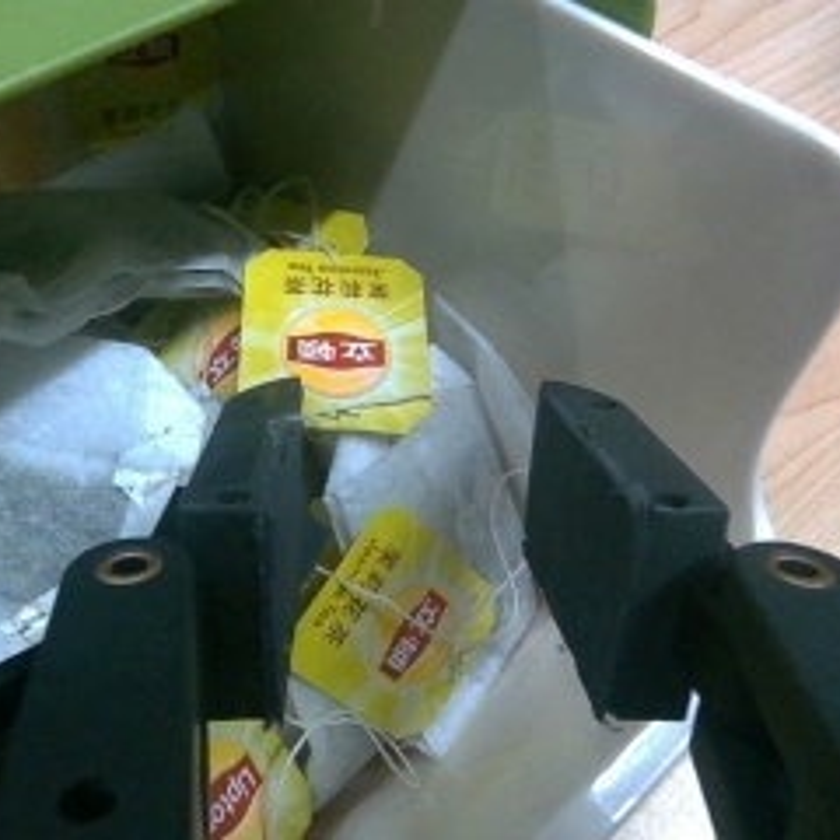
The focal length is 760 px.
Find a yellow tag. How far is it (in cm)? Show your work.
Position in the image: (397, 621)
Endpoints: (343, 705), (450, 545)
Span in the image = sqrt((450 - 343)**2 + (705 - 545)**2) = 192 px
Real span ~ 2.8 cm
Depth = focal length * real span / span in the image = 760 * 2.8 / 192 = 11.1 cm
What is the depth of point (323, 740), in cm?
11.1
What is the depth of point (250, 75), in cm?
14.7
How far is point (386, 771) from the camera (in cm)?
12.1
